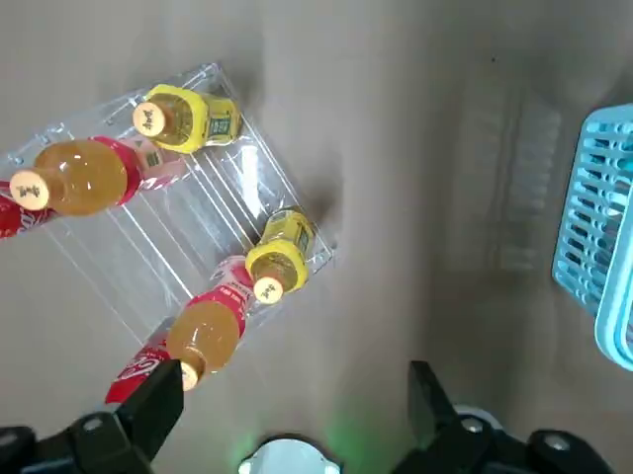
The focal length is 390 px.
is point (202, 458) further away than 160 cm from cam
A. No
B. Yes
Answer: A
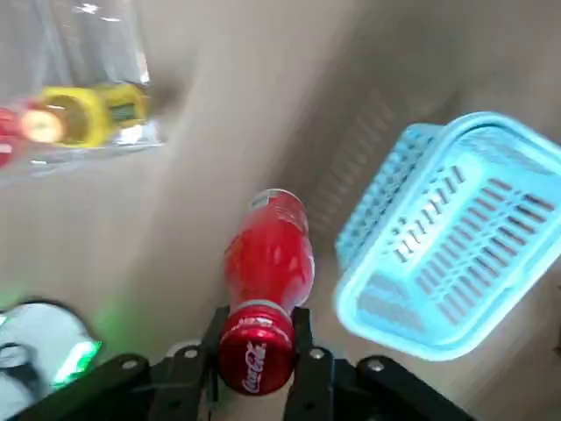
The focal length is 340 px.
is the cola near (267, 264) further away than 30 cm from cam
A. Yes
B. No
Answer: B
